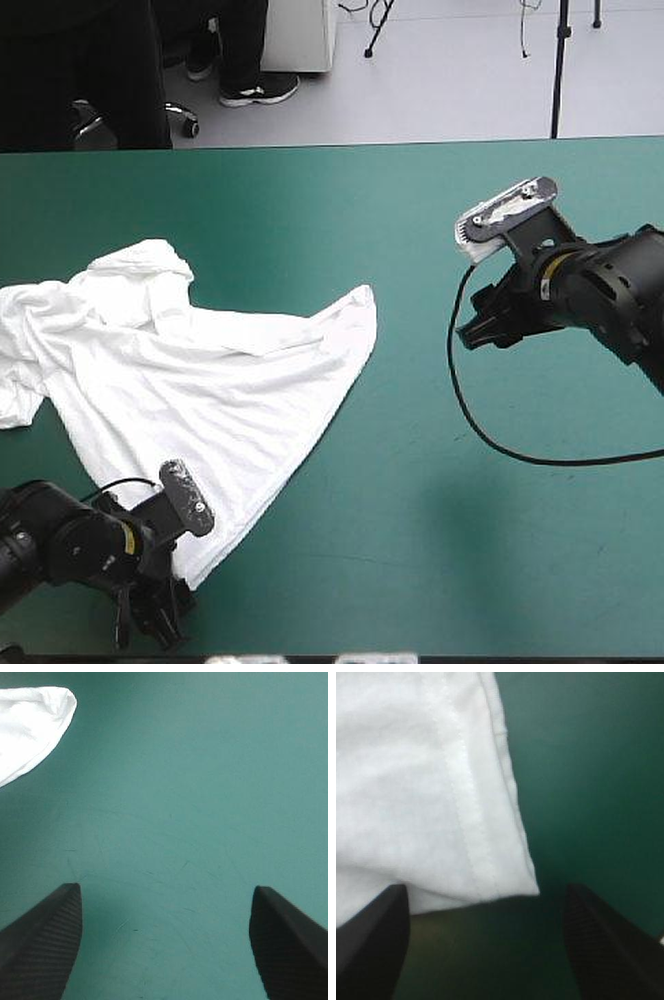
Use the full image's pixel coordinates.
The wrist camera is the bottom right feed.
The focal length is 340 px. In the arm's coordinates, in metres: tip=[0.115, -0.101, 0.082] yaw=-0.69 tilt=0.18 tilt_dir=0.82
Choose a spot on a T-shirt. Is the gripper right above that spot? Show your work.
T-shirt: pixel (373, 788)
Going straight down, the gripper lands at: (489, 904)
Gap right in the picture ≈ -0.037 m
Gap up in the picture ≈ 0.043 m
Picture right, in the arm's axes = (cos(yaw), sin(yaw)) = (cos(-0.69), sin(-0.69)) = (0.771, -0.637)
Picture up, in the arm's axes = (-sin(yaw), cos(yaw)) = (0.637, 0.771)
Move = gap right × picture right + gap up × picture up = -0.037 × (0.771, -0.637) + 0.043 × (0.637, 0.771) = (-0.001, 0.057) m
Target = tip + move = (0.115, -0.101) + (-0.001, 0.057) = (0.114, -0.044) m
Length of the move = √((-0.001)² + 0.057²) = 0.057 m
Lined up (within 0.02 m)? 0.057 ≥ 0.02, so no
